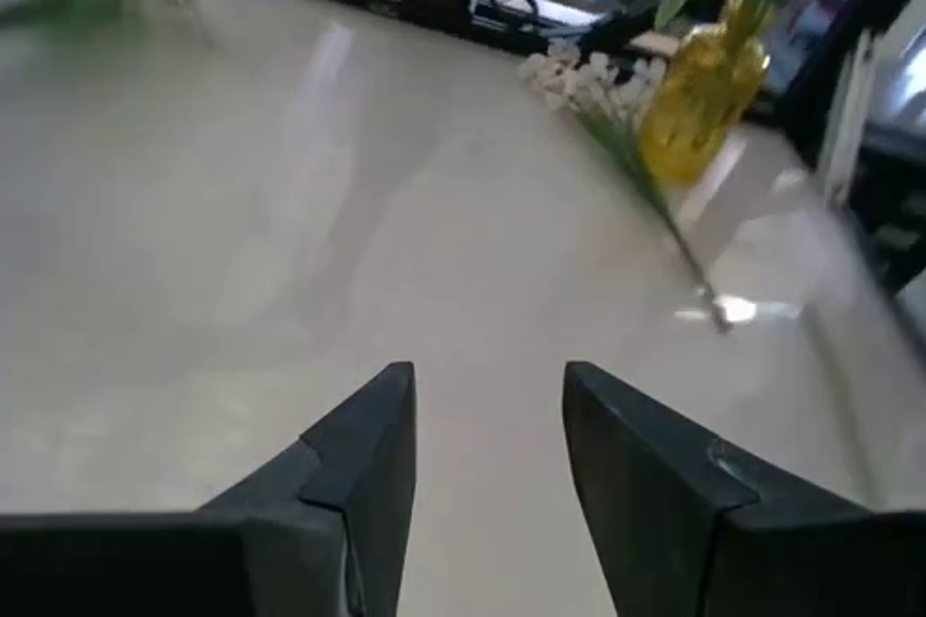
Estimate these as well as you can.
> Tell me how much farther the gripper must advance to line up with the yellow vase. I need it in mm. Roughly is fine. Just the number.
352
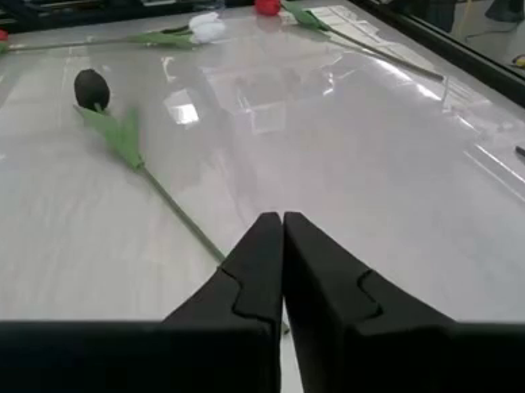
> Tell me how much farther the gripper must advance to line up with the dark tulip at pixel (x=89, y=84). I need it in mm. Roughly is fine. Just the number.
315
